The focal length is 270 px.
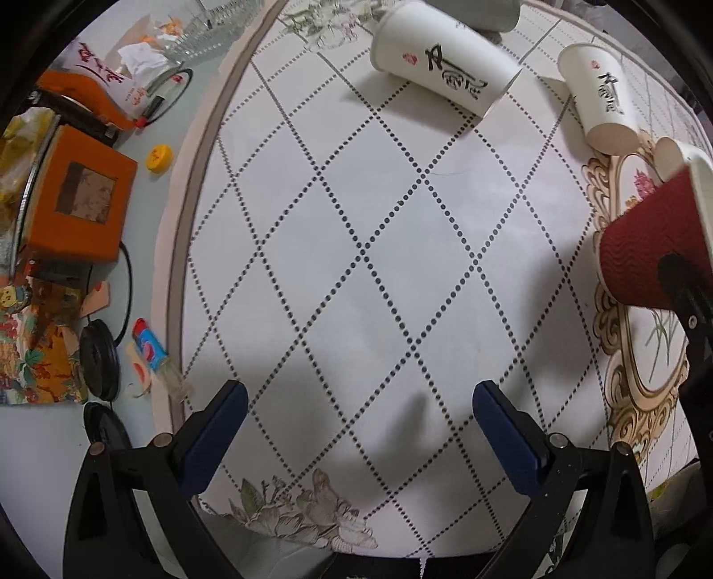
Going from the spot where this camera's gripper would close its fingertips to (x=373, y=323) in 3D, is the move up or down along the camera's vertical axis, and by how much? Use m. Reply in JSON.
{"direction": "up", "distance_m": 0.022}

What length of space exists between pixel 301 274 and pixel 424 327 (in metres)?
0.082

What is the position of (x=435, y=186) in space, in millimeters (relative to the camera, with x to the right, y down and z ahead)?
(49, -74, 159)

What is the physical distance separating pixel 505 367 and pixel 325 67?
277 millimetres

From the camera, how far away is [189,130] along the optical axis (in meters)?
0.191

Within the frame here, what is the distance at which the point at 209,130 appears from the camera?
18.6 centimetres

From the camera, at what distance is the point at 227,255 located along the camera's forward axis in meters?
0.177

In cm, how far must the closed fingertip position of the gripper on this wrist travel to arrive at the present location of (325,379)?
4.1

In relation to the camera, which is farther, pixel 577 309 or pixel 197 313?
pixel 197 313

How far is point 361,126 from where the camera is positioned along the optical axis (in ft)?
0.552

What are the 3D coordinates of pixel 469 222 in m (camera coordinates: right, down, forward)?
(0.069, -0.050, 0.156)

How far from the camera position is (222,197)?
18.0 centimetres

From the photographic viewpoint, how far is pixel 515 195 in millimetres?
152

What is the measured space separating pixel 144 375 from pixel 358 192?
241mm

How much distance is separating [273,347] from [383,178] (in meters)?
0.130

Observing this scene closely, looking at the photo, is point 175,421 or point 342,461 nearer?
point 342,461

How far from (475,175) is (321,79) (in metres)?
0.152

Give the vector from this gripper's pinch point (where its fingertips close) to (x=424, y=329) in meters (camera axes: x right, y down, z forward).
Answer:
(0.039, -0.018, 0.027)

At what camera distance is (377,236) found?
6.42 inches

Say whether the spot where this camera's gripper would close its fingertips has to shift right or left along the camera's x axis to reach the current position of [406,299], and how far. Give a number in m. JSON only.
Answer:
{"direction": "right", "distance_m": 0.028}

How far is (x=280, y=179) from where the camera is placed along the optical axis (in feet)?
0.569

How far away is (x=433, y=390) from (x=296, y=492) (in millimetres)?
127

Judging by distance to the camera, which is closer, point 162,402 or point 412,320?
point 412,320

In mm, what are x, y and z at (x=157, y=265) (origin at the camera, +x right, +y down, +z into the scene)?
(-173, -31, 188)

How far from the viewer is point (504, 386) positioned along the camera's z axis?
0.486 feet
